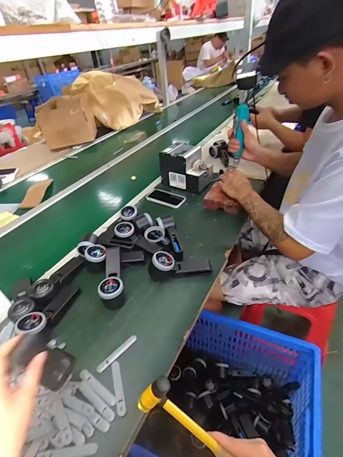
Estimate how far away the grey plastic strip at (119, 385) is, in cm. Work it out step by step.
Edge pixels: (114, 361), (122, 416)
True span parallel to the image plane ≈ 10.4 cm
Span in pixels = √((122 - 114)² + (416 - 361)²) = 56 px
Focal length ≈ 250 px
Distance = focal length × true span / span in pixels = 250 × 10.4 / 56 = 46.4 cm
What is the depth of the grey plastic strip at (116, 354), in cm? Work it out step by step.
Edge pixels: (96, 371), (136, 336)
True span parallel to the image plane ≈ 10.9 cm
Span in pixels = √((136 - 96)² + (371 - 336)²) = 53 px
Distance = focal length × true span / span in pixels = 250 × 10.9 / 53 = 51.4 cm
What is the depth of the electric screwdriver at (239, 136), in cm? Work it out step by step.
Edge pixels: (238, 105), (238, 164)
True span parallel to the image plane ≈ 20.1 cm
Span in pixels = 164 - 105 = 59 px
Distance = focal length × true span / span in pixels = 250 × 20.1 / 59 = 85.2 cm
